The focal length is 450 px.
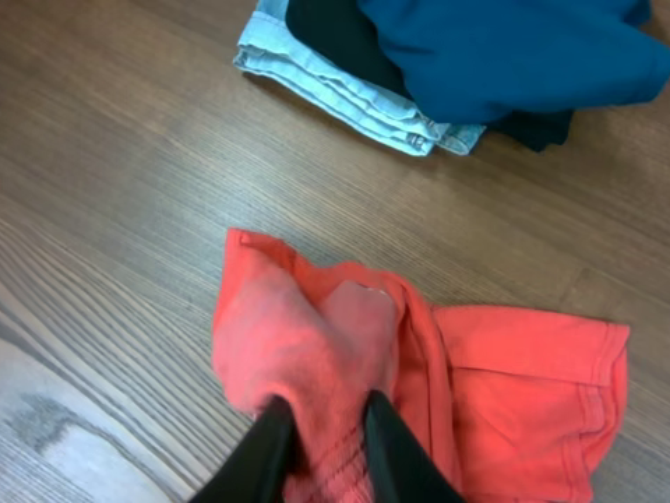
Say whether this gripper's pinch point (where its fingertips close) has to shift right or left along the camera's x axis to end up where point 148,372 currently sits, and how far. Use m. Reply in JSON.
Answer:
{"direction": "left", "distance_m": 0.155}

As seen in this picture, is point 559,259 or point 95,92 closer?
point 559,259

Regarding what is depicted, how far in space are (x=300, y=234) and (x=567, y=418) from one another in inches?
9.86

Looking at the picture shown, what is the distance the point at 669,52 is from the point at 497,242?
16.9 cm

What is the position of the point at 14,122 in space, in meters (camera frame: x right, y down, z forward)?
(-0.308, -0.124, 0.430)

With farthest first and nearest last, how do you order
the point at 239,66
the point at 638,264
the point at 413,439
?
the point at 239,66 → the point at 638,264 → the point at 413,439

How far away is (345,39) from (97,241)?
10.78 inches

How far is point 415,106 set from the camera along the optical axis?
359 mm

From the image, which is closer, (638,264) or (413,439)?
(413,439)

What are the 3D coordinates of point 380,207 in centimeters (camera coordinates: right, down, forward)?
(3.9, -3.8, 39.1)

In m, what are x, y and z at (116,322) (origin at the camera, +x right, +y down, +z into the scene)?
(-0.188, 0.061, 0.387)

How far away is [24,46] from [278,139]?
28.0 cm

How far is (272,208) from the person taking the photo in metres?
0.397

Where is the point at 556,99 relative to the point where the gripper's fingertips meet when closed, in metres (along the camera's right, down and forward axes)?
(0.144, -0.131, 0.195)

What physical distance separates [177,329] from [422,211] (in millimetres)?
230

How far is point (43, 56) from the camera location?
17.40 inches

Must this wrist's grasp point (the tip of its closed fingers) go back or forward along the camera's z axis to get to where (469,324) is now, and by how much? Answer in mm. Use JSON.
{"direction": "forward", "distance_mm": 260}

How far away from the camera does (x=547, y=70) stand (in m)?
0.289

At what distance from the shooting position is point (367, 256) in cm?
38.4

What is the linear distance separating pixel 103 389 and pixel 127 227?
0.140 meters

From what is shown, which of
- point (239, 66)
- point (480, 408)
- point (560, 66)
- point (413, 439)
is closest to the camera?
point (413, 439)

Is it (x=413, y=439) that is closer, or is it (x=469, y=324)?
(x=413, y=439)

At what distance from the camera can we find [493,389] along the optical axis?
34.0 cm

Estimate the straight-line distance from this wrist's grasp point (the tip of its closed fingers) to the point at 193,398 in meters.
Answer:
0.311

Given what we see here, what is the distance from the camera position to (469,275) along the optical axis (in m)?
0.375

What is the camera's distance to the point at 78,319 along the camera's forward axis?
389 millimetres

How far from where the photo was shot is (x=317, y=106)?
1.354 ft
